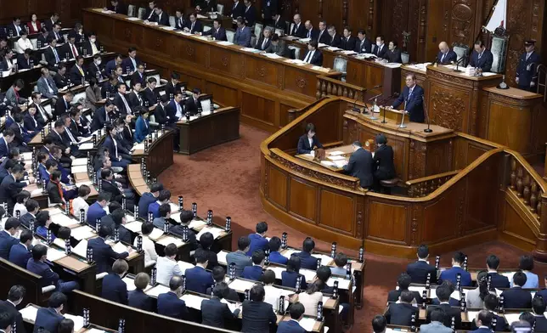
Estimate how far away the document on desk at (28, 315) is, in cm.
1134.4
